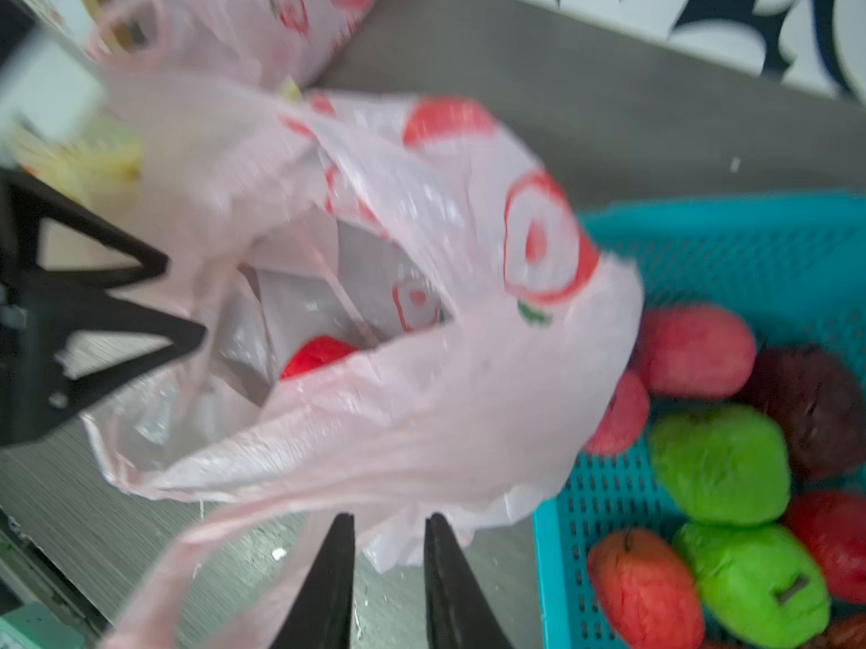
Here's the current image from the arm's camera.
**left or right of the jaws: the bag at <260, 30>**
Left.

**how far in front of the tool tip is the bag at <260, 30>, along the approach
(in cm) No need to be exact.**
36 centimetres.

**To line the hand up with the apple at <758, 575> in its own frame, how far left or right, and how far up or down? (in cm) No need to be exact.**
21 centimetres to the right, then 14 centimetres down.

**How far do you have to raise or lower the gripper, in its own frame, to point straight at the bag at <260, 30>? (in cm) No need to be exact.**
15 centimetres up.

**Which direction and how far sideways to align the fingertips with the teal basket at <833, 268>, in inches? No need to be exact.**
11 inches to the right.

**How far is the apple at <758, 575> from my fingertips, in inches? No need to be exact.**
10 inches.

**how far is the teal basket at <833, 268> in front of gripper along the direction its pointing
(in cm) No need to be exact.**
18 centimetres.

